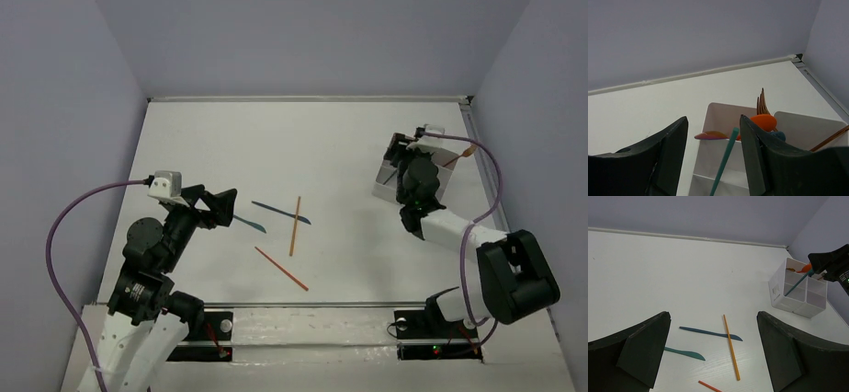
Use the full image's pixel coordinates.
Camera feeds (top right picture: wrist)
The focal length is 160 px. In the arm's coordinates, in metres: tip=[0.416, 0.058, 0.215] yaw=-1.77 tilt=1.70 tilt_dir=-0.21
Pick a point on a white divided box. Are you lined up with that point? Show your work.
White divided box: at (711, 164)
Where the gripper would land, going straight down: (728, 191)
Offset right in the picture ~ -0.018 m
Offset up in the picture ~ 0.011 m
Picture right, in the arm's axes = (cos(yaw), sin(yaw)) = (cos(-1.77), sin(-1.77)) = (-0.198, -0.980)
Picture up, in the arm's axes = (-sin(yaw), cos(yaw)) = (0.980, -0.198)
Move = offset right * picture right + offset up * picture up = -0.018 * (-0.198, -0.980) + 0.011 * (0.980, -0.198) = (0.014, 0.015) m
Goal = tip + move = (0.416, 0.058) + (0.014, 0.015) = (0.430, 0.073) m
Length of the move = sqrt(0.014**2 + 0.015**2) = 0.021 m
Lined up (within 0.02 m)? 0.021 >= 0.02, so no
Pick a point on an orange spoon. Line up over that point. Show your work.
Orange spoon: at (764, 121)
Where the gripper would land, going straight down: (728, 191)
Offset right in the picture ~ 0.057 m
Offset up in the picture ~ 0.033 m
Picture right, in the arm's axes = (cos(yaw), sin(yaw)) = (cos(-1.77), sin(-1.77)) = (-0.198, -0.980)
Picture up, in the arm's axes = (-sin(yaw), cos(yaw)) = (0.980, -0.198)
Move = offset right * picture right + offset up * picture up = 0.057 * (-0.198, -0.980) + 0.033 * (0.980, -0.198) = (0.021, -0.062) m
Goal = tip + move = (0.416, 0.058) + (0.021, -0.062) = (0.437, -0.004) m
Length of the move = sqrt(0.021**2 + (-0.062)**2) = 0.065 m
Lined up before moving (within 0.02 m)? 0.065 >= 0.02, so no
